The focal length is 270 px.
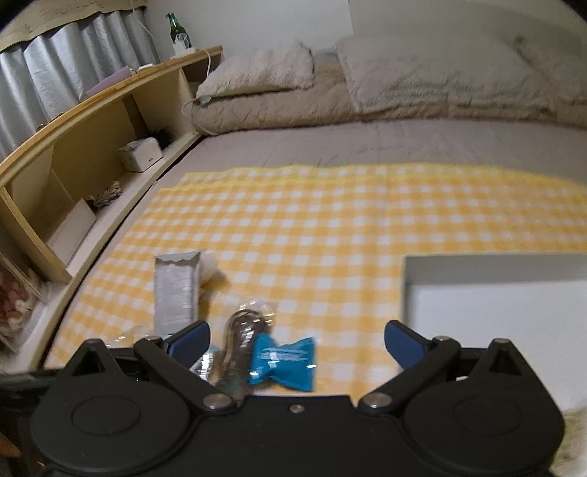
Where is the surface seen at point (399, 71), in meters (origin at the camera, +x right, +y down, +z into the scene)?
(0.285, -0.524, 0.614)

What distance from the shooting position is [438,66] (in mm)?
586

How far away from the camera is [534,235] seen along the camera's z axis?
11.81 inches

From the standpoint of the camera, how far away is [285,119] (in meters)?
0.73

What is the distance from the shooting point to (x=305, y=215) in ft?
1.48

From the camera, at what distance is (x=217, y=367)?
271mm

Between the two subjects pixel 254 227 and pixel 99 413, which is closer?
pixel 99 413

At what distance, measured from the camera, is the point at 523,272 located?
248 millimetres

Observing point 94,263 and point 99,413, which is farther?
point 94,263

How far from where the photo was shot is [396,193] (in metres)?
0.44

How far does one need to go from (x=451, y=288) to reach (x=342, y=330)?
0.14m

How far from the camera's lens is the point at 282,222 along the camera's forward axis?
17.71 inches

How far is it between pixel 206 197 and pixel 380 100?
525mm

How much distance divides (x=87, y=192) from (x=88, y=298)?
436 millimetres

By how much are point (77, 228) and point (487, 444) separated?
74.5 centimetres

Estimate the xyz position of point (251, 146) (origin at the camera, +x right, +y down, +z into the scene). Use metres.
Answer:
(-0.134, -0.297, 0.701)

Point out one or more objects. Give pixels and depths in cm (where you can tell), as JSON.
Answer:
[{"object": "white box", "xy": [495, 289], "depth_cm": 26.6}, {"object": "blue packet", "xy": [284, 361], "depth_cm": 26.6}, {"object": "green bottle", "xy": [178, 33]}]

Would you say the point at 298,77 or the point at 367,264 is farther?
the point at 298,77
